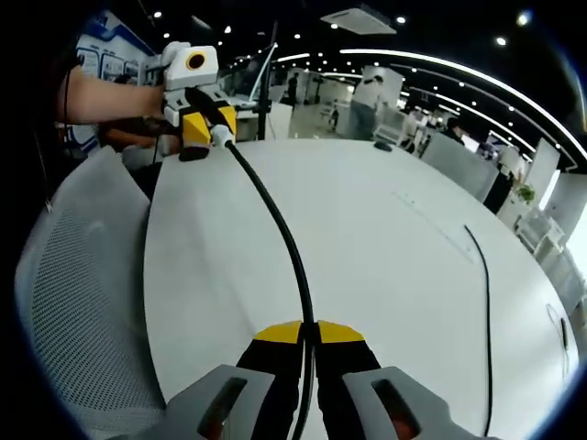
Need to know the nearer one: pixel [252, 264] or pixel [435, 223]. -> Pixel [252, 264]
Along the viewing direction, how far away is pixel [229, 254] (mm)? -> 258 millimetres
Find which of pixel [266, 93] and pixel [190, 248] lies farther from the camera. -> Pixel [266, 93]
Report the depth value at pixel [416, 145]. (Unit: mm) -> 2838 millimetres
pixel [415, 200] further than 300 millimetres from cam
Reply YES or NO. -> YES
